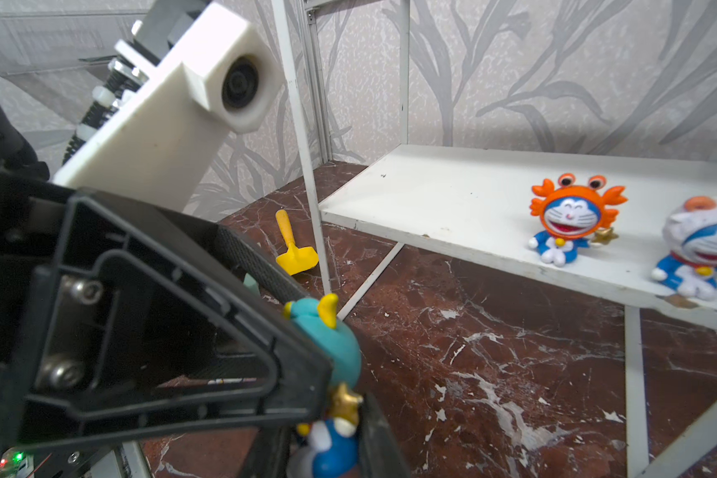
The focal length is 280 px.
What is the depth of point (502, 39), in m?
0.52
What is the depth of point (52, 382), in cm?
7.3
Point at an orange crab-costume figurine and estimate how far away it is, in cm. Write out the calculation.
Location: (571, 209)
Opposite edges: (573, 260), (580, 185)
Apparent size = sqrt((580 - 573)^2 + (260 - 185)^2) = 75 px
Physical size ≈ 4.4 cm
Distance = focal length * physical size / apparent size = 280 * 4.4 / 75 = 16.4 cm
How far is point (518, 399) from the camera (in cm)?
27.0
